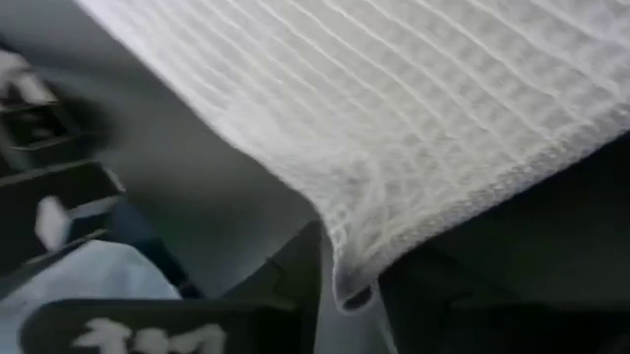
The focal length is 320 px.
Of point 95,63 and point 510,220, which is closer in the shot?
point 510,220

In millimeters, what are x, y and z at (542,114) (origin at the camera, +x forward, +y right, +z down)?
(94, 68, -19)

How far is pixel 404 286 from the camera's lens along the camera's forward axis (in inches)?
3.03

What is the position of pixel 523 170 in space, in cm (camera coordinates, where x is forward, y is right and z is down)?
(9.9, 6.5, -0.3)

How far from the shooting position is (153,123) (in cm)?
21.3

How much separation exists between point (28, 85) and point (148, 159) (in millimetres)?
172

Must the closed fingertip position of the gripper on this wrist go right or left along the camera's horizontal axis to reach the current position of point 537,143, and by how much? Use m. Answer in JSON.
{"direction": "right", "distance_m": 0.057}

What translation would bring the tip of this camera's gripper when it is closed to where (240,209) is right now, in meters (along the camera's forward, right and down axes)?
(0.083, -0.055, 0.000)

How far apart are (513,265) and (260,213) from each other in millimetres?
125

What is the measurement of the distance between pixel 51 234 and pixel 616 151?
1.311 m

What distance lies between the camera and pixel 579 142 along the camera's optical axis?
9.1 centimetres

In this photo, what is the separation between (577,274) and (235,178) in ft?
0.521

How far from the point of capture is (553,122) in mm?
93

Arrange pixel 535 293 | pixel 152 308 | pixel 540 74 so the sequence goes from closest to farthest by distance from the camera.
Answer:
pixel 152 308, pixel 540 74, pixel 535 293

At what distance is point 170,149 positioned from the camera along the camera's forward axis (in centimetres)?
21.2

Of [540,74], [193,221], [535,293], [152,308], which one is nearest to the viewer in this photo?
[152,308]

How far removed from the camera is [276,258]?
75mm

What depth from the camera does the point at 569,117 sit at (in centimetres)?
9.0

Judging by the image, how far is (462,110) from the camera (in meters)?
0.105

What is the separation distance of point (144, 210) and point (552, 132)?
27.0cm

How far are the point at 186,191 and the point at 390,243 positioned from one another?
17.0cm

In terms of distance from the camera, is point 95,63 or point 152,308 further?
point 95,63

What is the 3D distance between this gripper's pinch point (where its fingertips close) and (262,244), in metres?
0.095

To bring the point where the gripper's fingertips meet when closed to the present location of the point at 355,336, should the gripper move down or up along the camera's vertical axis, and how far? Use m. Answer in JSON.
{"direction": "down", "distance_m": 0.071}

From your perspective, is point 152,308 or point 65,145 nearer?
point 152,308

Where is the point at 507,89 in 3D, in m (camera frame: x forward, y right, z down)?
(0.097, 0.059, -0.027)

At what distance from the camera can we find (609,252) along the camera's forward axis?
0.324 feet
